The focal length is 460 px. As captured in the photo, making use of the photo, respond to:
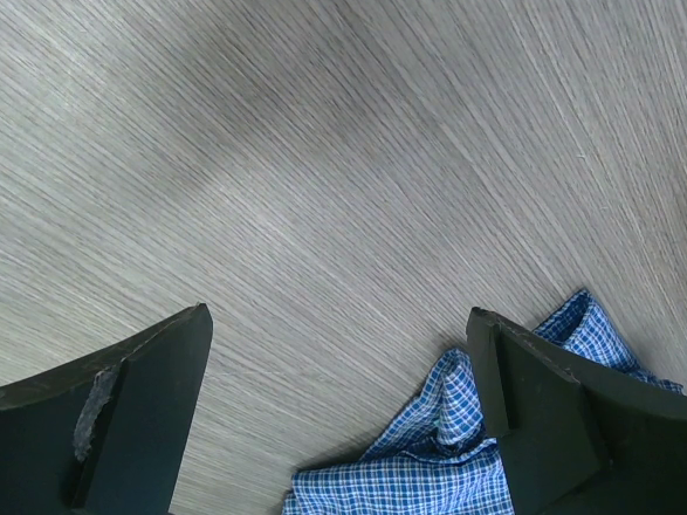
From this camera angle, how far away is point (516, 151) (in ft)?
0.701

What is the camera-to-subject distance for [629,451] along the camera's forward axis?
0.067m

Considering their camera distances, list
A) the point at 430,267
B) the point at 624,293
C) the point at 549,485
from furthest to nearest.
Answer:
the point at 624,293
the point at 430,267
the point at 549,485

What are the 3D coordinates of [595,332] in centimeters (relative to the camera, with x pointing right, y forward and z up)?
(15.4, 27.6, -4.6)

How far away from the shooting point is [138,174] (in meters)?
0.182

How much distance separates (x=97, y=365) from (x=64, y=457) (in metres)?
0.021

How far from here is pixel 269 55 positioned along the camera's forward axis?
0.169 meters

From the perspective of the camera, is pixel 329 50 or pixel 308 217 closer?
pixel 329 50

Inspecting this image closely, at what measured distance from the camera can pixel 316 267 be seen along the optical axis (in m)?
0.224

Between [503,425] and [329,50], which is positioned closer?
[503,425]

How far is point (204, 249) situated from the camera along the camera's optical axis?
8.09 inches

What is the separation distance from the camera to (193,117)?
0.175 meters

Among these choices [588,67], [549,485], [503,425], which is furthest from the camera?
[588,67]

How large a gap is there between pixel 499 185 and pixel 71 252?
7.67 inches

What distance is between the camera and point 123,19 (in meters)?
0.153

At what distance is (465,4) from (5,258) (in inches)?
8.25

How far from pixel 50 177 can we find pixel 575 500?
0.195 m

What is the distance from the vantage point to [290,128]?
0.607ft

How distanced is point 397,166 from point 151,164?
0.102 m

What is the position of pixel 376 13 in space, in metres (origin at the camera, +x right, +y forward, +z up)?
(0.012, 0.169, 0.090)

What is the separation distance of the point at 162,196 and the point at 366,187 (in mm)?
87

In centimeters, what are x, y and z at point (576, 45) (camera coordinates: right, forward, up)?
(9.9, 19.2, 9.0)

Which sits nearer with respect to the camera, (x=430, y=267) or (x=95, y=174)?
(x=95, y=174)
